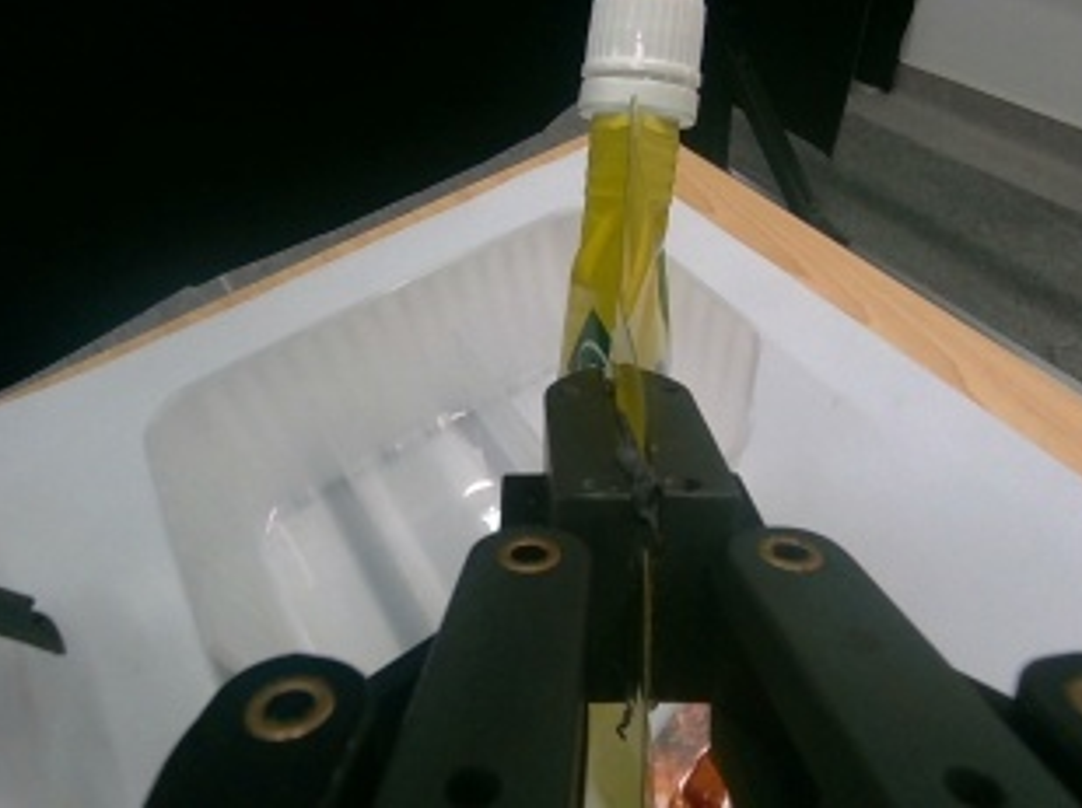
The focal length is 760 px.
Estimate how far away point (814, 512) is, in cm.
35.4
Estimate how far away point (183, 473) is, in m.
0.321
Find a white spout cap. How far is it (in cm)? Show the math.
Position in the image: (646, 29)
Edges: (588, 43), (700, 56)
Apparent size = sqrt((700 - 588)**2 + (56 - 43)**2) = 113 px
Actual size ~ 1.7 cm
Depth = focal length * actual size / apparent size = 760 * 1.7 / 113 = 11.4 cm
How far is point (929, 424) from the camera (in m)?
0.380
